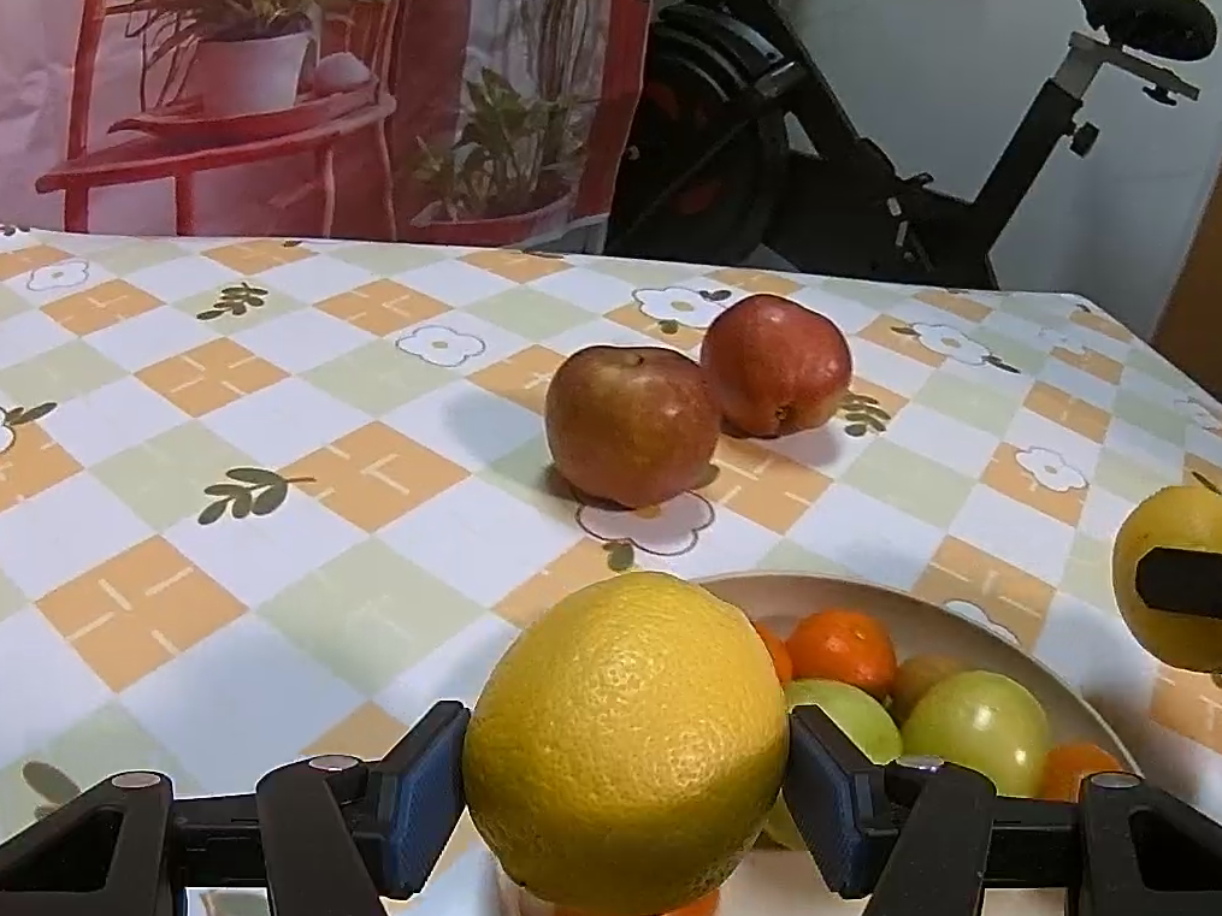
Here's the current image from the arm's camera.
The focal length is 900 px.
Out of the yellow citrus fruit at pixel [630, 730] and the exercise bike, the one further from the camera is the exercise bike.
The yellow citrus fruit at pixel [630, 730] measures 4.8 cm across.
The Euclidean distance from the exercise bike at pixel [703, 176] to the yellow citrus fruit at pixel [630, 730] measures 145.0 cm.
